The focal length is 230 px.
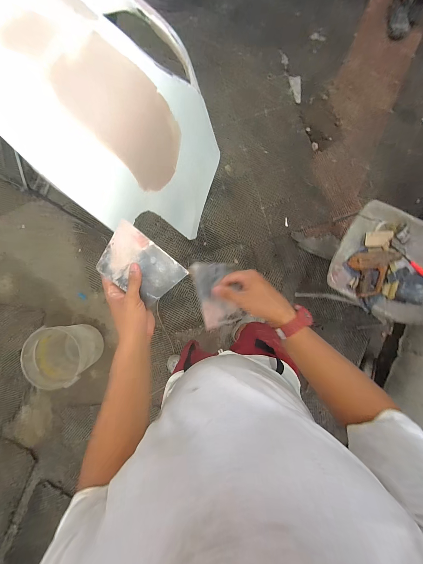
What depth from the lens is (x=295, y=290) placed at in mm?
1485

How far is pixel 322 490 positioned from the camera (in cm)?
20.9

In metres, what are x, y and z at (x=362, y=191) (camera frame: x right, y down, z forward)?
(0.966, -0.581, 1.481)

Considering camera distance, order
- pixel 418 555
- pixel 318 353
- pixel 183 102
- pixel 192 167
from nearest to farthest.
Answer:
pixel 418 555
pixel 318 353
pixel 183 102
pixel 192 167

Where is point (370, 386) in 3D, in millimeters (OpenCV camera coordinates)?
(241, 159, 351)

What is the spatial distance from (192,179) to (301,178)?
91.6 centimetres

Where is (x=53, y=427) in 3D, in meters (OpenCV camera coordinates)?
(-0.980, 0.900, 1.434)

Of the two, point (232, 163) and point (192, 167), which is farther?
point (232, 163)

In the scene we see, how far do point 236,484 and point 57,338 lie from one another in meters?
1.528

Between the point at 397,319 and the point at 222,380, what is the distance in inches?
42.94

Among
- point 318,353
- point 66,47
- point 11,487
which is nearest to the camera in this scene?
point 318,353

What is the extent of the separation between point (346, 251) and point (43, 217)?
1.814 metres

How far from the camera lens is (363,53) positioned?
1.525 m

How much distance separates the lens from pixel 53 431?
1440 mm

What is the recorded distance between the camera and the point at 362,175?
1488 millimetres

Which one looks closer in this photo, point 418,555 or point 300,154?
point 418,555

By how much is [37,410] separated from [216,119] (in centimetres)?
217.1

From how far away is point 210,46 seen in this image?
160.4 centimetres

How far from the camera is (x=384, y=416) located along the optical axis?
1.062ft

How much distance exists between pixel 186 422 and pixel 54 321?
1502 mm

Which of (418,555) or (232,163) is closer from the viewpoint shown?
(418,555)

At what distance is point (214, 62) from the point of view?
159.4 cm

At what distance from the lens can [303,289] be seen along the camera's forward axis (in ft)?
4.890
